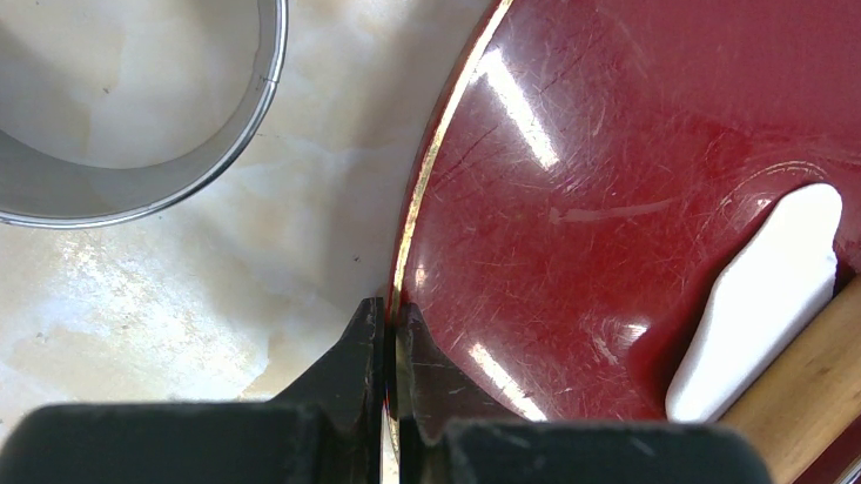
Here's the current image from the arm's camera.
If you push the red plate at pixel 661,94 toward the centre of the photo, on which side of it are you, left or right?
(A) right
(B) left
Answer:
(A)
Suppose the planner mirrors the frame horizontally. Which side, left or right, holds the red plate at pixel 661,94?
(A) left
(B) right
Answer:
(A)
